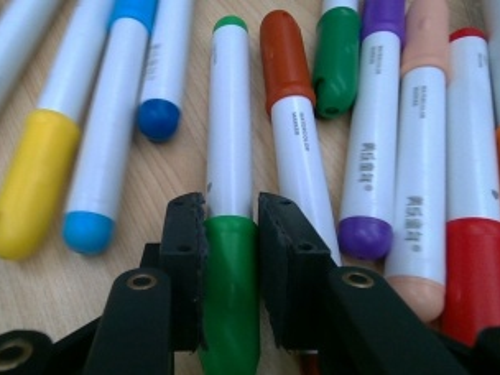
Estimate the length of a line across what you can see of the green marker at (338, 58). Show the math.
True size ≈ 1.6 cm
Opposite edges: (315, 58), (358, 59)
Size in pixels = √((358 − 315)² + (59 − 58)²) = 43 px
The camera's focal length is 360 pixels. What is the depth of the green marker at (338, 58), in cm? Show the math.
Depth = focal length × true size ÷ size in pixels = 360 × 1.6 ÷ 43 = 13.4 cm
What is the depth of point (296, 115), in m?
0.122
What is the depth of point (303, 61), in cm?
13.3
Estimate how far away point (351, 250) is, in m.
0.110
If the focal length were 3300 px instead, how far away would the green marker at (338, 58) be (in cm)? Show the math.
Depth = focal length × true size ÷ size in pixels = 3300 × 1.6 ÷ 43 = 122.8 cm
